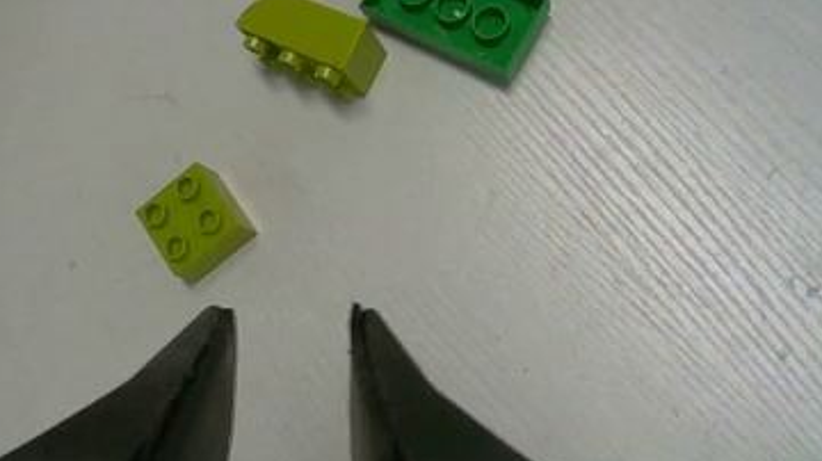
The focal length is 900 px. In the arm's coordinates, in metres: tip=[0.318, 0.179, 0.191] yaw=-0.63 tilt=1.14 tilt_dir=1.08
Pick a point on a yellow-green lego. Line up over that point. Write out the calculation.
Yellow-green lego: pixel (320, 44)
Spot straight below the gripper: (454, 388)
Error right in the picture ≈ -0.040 m
Error up in the picture ≈ 0.119 m
Picture right, in the arm's axes = (cos(yaw), sin(yaw)) = (cos(-0.63), sin(-0.63)) = (0.808, -0.589)
Picture up, in the arm's axes = (-sin(yaw), cos(yaw)) = (0.589, 0.808)
Move = error right × picture right + error up × picture up = -0.040 × (0.808, -0.589) + 0.119 × (0.589, 0.808) = (0.038, 0.120) m
New position = tip + move = (0.318, 0.179) + (0.038, 0.120) = (0.356, 0.299) m
Distance to move = √(0.038² + 0.120²) = 0.126 m
Lined up to begin with (within 0.02 m)? 0.126 ≥ 0.02, so no
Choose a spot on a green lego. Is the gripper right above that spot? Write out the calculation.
Green lego: pixel (448, 5)
Spot straight below the gripper: (454, 388)
Error right in the picture ≈ 0.002 m
Error up in the picture ≈ 0.140 m
Picture right, in the arm's axes = (cos(yaw), sin(yaw)) = (cos(-0.63), sin(-0.63)) = (0.808, -0.589)
Picture up, in the arm's axes = (-sin(yaw), cos(yaw)) = (0.589, 0.808)
Move = error right × picture right + error up × picture up = 0.002 × (0.808, -0.589) + 0.140 × (0.589, 0.808) = (0.084, 0.112) m
New position = tip + move = (0.318, 0.179) + (0.084, 0.112) = (0.402, 0.291) m
Distance to move = √(0.084² + 0.112²) = 0.140 m
Lined up (within 0.02 m)? 0.140 ≥ 0.02, so no
